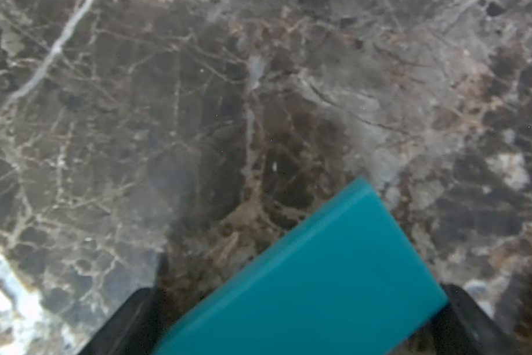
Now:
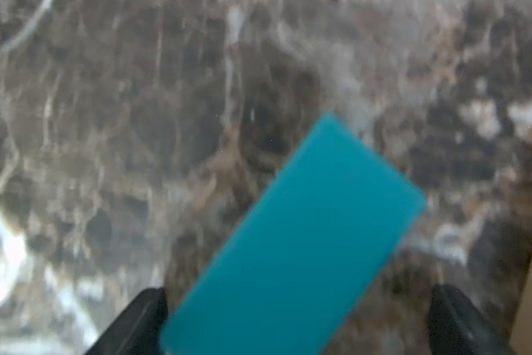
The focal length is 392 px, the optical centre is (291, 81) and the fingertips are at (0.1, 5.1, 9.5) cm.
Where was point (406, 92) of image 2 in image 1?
[432, 143]
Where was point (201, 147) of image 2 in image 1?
[221, 200]
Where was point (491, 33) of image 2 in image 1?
[520, 81]
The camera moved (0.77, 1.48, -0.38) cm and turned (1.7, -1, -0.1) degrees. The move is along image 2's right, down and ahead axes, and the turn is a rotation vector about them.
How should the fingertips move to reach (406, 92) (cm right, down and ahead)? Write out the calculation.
In image 1: (432, 143)
Lens distortion: small
With the camera's turn undone = (432, 143) rotated by (-1.7, 1, 0.1) degrees = (440, 156)
Disparity in y = 156 - 92 = 64 px
Pixels from centre = 156 - 81 = 75 px
Depth = (focal length × move down - pixels from centre × move ahead) / disparity = (392 × 1.48 - 75 × (-0.38)) / 64 = (580.16 - (-28.5)) / 64 = 608.66 / 64 = 9.5 cm
Right of the camera = (x - centre x) × depth / focal length = (406 - 291) × 9.5 / 392 = 2.8 cm
Down from the camera = (y - centre y) × depth / focal length = (92 - 81) × 9.5 / 392 = 0.3 cm
From the fingertips = (right, down, depth) - fingertips = (2.8, 0.3, 9.5) - (0.1, 5.1, 9.5) = (2.7, -4.8, 0.0) cm
Is that point where the fingertips would close? no
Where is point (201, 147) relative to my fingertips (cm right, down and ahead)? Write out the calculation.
In image 1: (221, 200)
Lens distortion: small
With the camera's turn undone = (221, 200) rotated by (-1.7, 1, 0.1) degrees = (227, 212)
Disparity in y = 212 - 147 = 65 px
Pixels from centre = 212 - 81 = 131 px
Depth = (focal length × move down - pixels from centre × move ahead) / disparity = (392 × 1.48 - 131 × (-0.38)) / 65 = (580.16 - (-49.78)) / 65 = 629.94 / 65 = 9.7 cm
Right of the camera = (x - centre x) × depth / focal length = (201 - 291) × 9.7 / 392 = -2.2 cm
Down from the camera = (y - centre y) × depth / focal length = (147 - 81) × 9.7 / 392 = 1.6 cm
From the fingertips = (right, down, depth) - fingertips = (-2.2, 1.6, 9.7) - (0.1, 5.1, 9.5) = (-2.3, -3.5, 0.2) cm
Is that point where the fingertips would close? no
